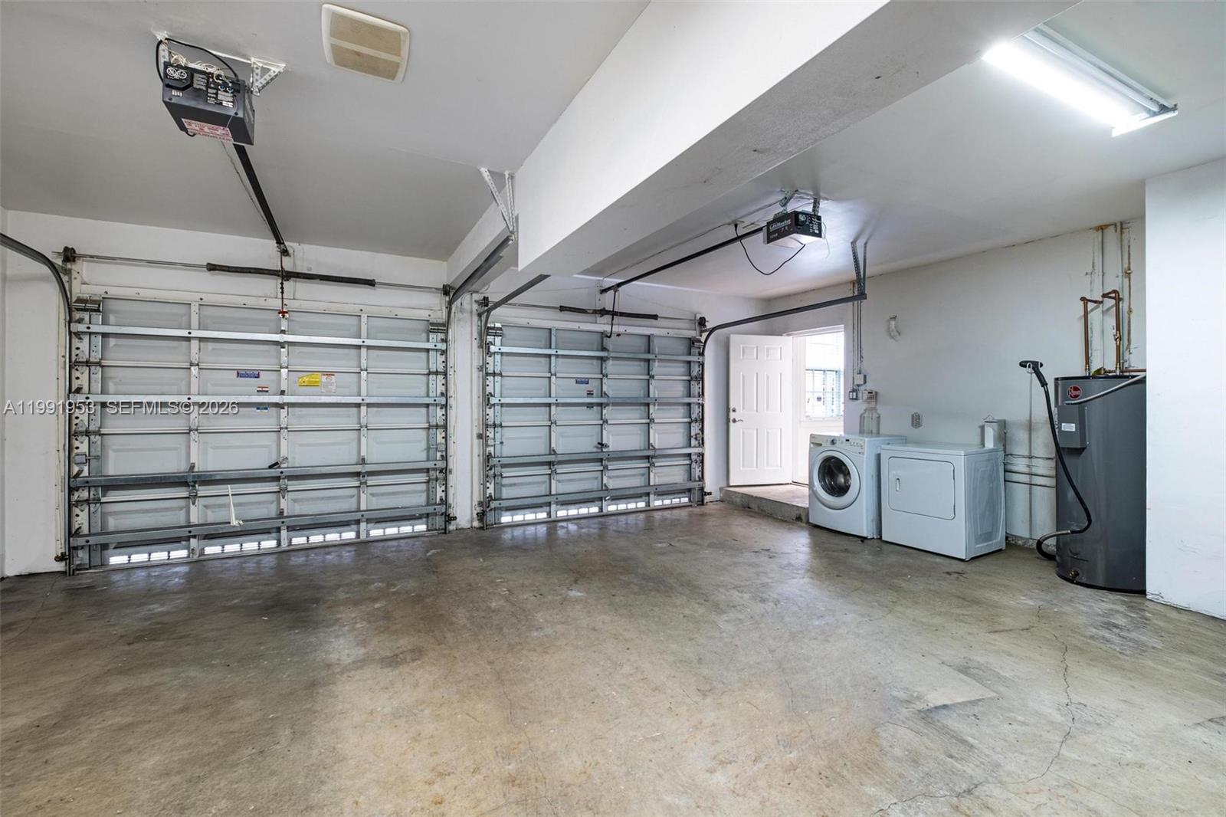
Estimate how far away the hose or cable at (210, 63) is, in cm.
206.2
